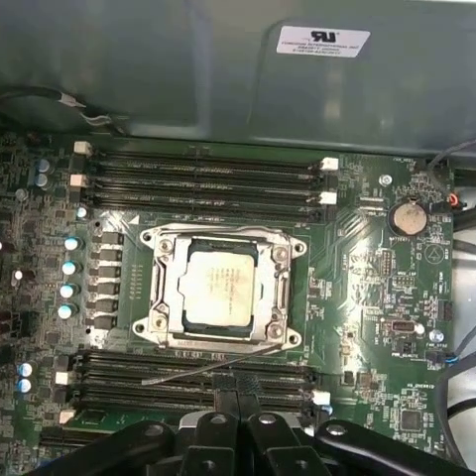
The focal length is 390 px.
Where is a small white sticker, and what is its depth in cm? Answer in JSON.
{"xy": [297, 40], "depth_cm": 14.0}
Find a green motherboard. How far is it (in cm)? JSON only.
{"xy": [370, 312], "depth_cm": 24.3}
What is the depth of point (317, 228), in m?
0.25
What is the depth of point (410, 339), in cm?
24.2
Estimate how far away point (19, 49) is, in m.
0.16
